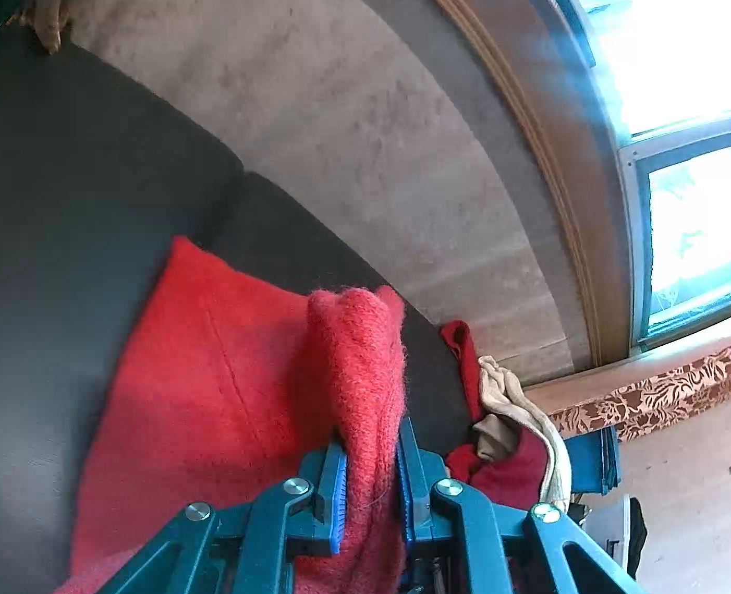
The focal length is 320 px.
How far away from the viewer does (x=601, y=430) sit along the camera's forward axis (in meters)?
0.735

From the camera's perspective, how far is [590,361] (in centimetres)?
76.0

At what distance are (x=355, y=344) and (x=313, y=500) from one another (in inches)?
2.50

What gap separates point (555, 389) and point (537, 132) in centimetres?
72.7

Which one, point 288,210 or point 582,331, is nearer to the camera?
point 288,210

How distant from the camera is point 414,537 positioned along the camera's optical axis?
0.059 metres

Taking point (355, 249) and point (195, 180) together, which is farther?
point (355, 249)

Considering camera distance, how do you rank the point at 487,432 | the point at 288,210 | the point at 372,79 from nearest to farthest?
the point at 372,79
the point at 288,210
the point at 487,432

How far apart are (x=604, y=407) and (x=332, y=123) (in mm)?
939

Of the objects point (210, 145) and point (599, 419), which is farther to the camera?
point (599, 419)

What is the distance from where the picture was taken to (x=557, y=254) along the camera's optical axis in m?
0.515

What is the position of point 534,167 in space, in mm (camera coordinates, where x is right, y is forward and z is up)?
(247, 399, 198)

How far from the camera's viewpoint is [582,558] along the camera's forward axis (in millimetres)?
41

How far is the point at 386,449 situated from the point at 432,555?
41 millimetres

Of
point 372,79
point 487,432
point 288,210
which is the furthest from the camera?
point 487,432

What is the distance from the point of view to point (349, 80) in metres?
0.324

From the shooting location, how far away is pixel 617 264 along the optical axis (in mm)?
508

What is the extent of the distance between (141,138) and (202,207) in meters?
0.130

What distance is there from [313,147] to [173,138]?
0.190 metres

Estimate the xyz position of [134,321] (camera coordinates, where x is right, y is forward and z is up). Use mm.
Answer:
(-204, 228, -16)

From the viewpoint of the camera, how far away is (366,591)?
0.073 meters

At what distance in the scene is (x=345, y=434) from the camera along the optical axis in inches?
3.94

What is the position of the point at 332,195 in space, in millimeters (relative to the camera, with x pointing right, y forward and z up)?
(-50, 461, 152)
